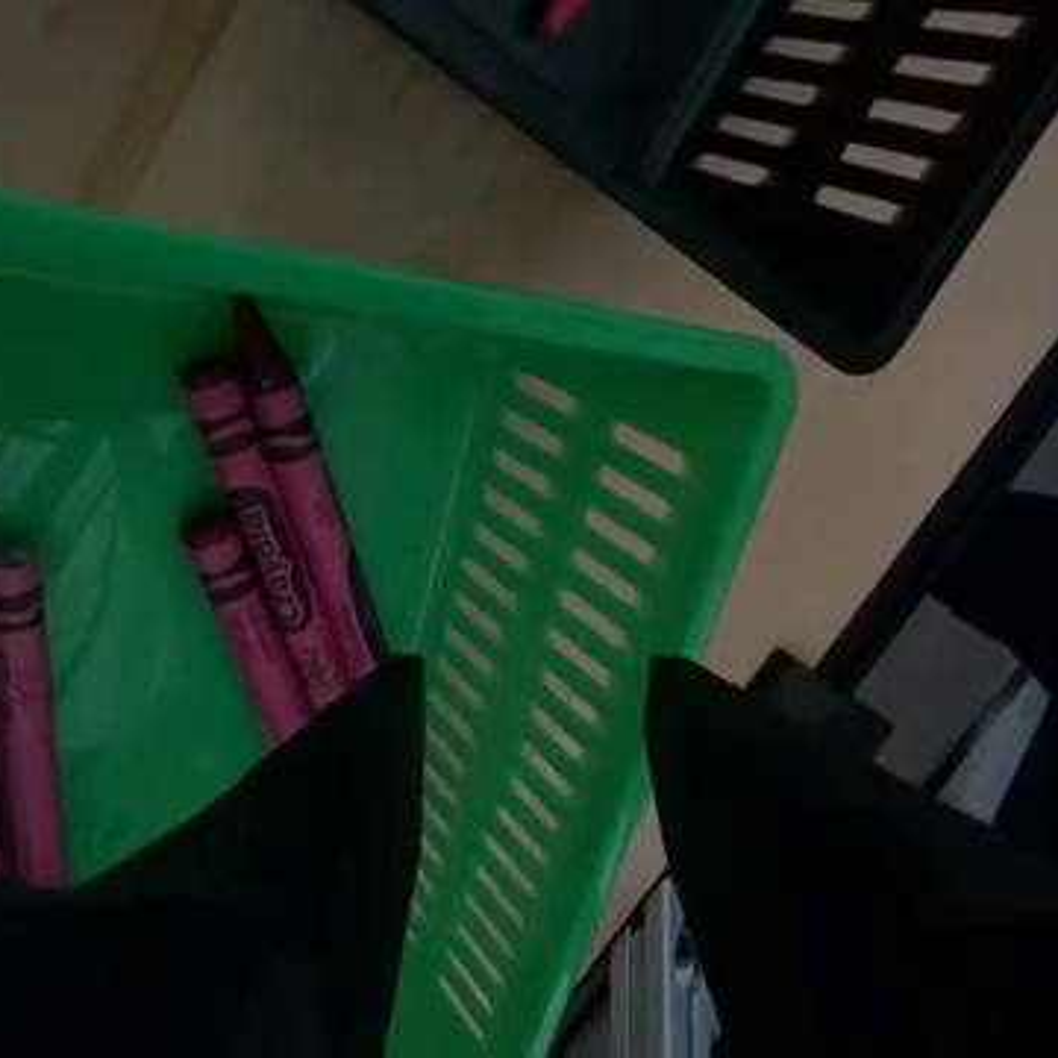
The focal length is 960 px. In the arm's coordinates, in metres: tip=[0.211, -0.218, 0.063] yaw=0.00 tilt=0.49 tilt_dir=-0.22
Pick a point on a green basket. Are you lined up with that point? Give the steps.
Green basket: at (551, 430)
Where the gripper would land: (351, 513)
Gap right in the picture ≈ 0.031 m
Gap up in the picture ≈ 0.014 m
Picture right, in the arm's axes = (cos(yaw), sin(yaw)) = (cos(0.00), sin(0.00)) = (1.000, 0.000)
Picture up, in the arm's axes = (-sin(yaw), cos(yaw)) = (0.000, 1.000)
Move = gap right × picture right + gap up × picture up = 0.031 × (1.000, 0.000) + 0.014 × (0.000, 1.000) = (0.031, 0.014) m
Goal = tip + move = (0.211, -0.218) + (0.031, 0.014) = (0.242, -0.204) m
Distance to move = √(0.031² + 0.014²) = 0.034 m
Lined up (within 0.02 m)? 0.034 ≥ 0.02, so no
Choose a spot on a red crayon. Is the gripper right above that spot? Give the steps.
Red crayon: at (16, 586)
Where the gripper would land: (351, 513)
Gap right in the picture ≈ -0.052 m
Gap up in the picture ≈ -0.001 m
Picture right, in the arm's axes = (cos(yaw), sin(yaw)) = (cos(0.00), sin(0.00)) = (1.000, 0.000)
Picture up, in the arm's axes = (-sin(yaw), cos(yaw)) = (0.000, 1.000)
Move = gap right × picture right + gap up × picture up = -0.052 × (1.000, 0.000) + (-0.001) × (0.000, 1.000) = (-0.052, -0.001) m
Goal = tip + move = (0.211, -0.218) + (-0.052, -0.001) = (0.159, -0.219) m
Distance to move = √((-0.052)² + (-0.001)²) = 0.052 m
Lined up (within 0.02 m)? 0.052 ≥ 0.02, so no
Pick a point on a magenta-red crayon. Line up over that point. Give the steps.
Magenta-red crayon: at (210, 530)
Where the gripper would land: (351, 513)
Gap right in the picture ≈ -0.023 m
Gap up in the picture ≈ 0.001 m
Picture right, in the arm's axes = (cos(yaw), sin(yaw)) = (cos(0.00), sin(0.00)) = (1.000, 0.000)
Picture up, in the arm's axes = (-sin(yaw), cos(yaw)) = (0.000, 1.000)
Move = gap right × picture right + gap up × picture up = -0.023 × (1.000, 0.000) + 0.001 × (0.000, 1.000) = (-0.023, 0.001) m
Goal = tip + move = (0.211, -0.218) + (-0.023, 0.001) = (0.188, -0.217) m
Distance to move = √((-0.023)² + 0.001²) = 0.023 m
Lined up before moving (within 0.02 m)? 0.023 ≥ 0.02, so no
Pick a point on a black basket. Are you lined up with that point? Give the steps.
Black basket: at (806, 130)
Where the gripper would land: (351, 513)
Gap right in the picture ≈ 0.069 m
Gap up in the picture ≈ 0.058 m
Picture right, in the arm's axes = (cos(yaw), sin(yaw)) = (cos(0.00), sin(0.00)) = (1.000, 0.000)
Picture up, in the arm's axes = (-sin(yaw), cos(yaw)) = (0.000, 1.000)
Move = gap right × picture right + gap up × picture up = 0.069 × (1.000, 0.000) + 0.058 × (0.000, 1.000) = (0.069, 0.058) m
Goal = tip + move = (0.211, -0.218) + (0.069, 0.058) = (0.280, -0.160) m
Distance to move = √(0.069² + 0.058²) = 0.090 m
Lined up (within 0.02 m)? 0.090 ≥ 0.02, so no
